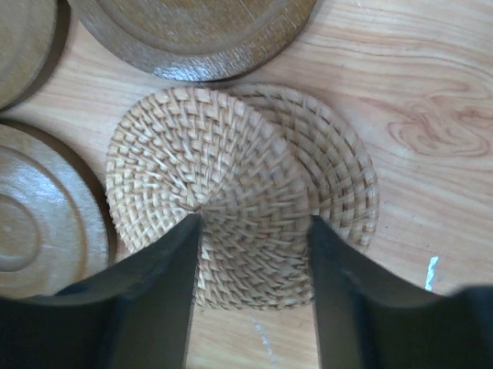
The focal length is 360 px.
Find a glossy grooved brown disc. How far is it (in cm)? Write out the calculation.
Pixel: (187, 20)
Endpoints: (82, 20), (306, 20)
Size in pixels = 306 - 82 = 224 px
Physical size ~ 9.1 cm
Distance = focal length * physical size / size in pixels = 360 * 9.1 / 224 = 14.6 cm
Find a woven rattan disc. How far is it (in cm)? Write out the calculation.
Pixel: (193, 150)
Endpoints: (206, 89), (208, 304)
Size in pixels = sqrt((208 - 206)**2 + (304 - 89)**2) = 215 px
Physical size ~ 9.0 cm
Distance = focal length * physical size / size in pixels = 360 * 9.0 / 215 = 15.1 cm
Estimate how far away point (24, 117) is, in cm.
16.5
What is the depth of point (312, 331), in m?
0.18
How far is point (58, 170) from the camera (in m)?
0.16
